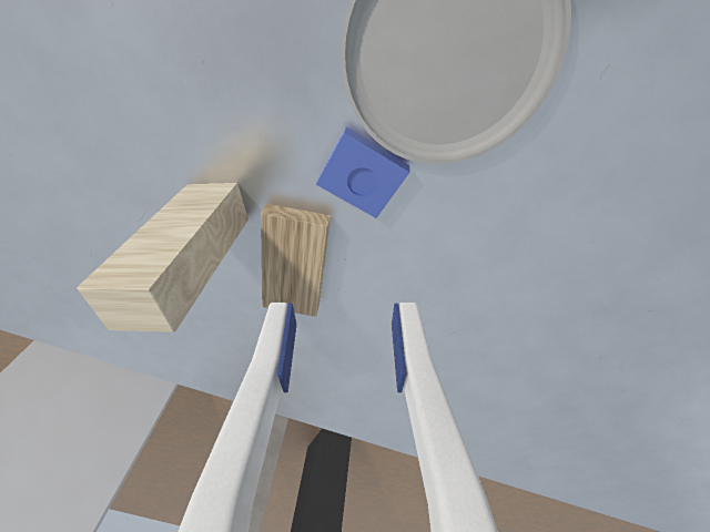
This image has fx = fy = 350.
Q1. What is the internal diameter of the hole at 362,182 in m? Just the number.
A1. 0.028

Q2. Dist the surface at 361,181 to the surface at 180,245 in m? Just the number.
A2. 0.159

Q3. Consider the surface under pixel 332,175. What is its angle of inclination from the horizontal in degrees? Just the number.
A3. 0

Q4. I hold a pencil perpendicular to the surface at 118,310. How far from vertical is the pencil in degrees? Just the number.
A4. 0

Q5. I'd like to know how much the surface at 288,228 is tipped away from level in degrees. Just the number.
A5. 0

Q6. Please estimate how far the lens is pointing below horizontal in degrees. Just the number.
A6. 51

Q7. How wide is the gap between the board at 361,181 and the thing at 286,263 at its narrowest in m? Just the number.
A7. 0.030

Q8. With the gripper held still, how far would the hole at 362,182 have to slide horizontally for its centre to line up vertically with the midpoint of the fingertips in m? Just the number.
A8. 0.050

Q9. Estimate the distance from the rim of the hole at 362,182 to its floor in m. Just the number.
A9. 0.004

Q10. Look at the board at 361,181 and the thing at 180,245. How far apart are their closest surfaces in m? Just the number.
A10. 0.081

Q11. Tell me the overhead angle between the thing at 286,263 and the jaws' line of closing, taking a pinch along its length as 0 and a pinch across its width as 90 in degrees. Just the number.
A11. 81

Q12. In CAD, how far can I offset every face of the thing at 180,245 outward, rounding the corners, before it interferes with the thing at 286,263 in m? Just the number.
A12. 0.019

